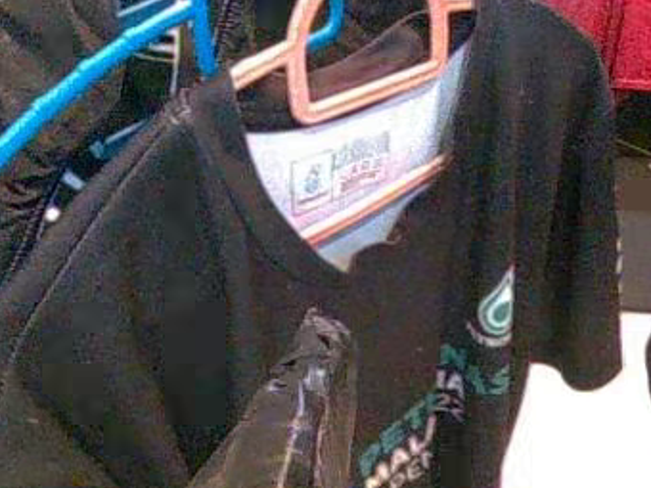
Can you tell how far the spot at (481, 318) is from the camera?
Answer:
The spot at (481, 318) lies at roughly 47.7 centimeters from the camera.
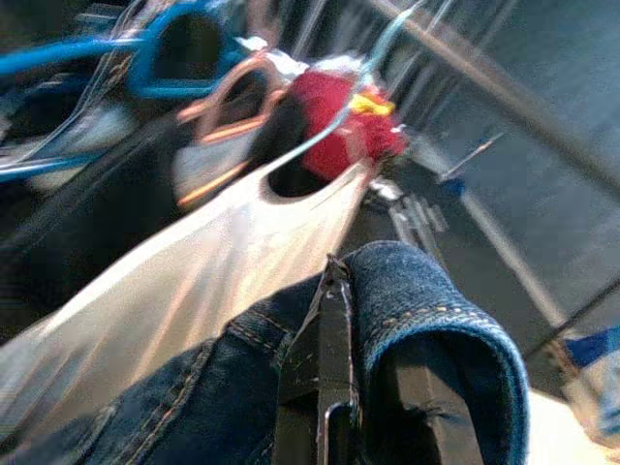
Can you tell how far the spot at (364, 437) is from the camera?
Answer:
The spot at (364, 437) lies at roughly 6.2 centimeters from the camera.
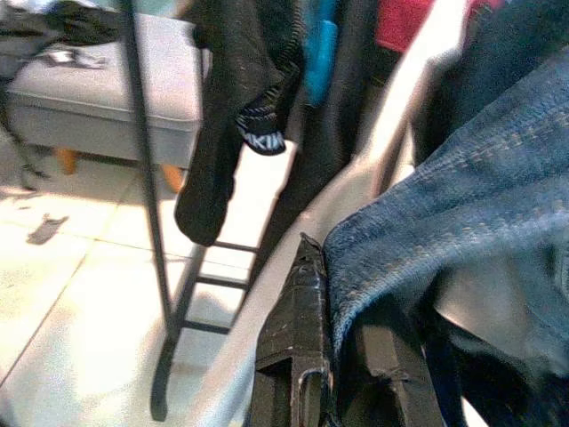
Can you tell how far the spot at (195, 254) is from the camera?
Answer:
The spot at (195, 254) lies at roughly 83.0 centimeters from the camera.
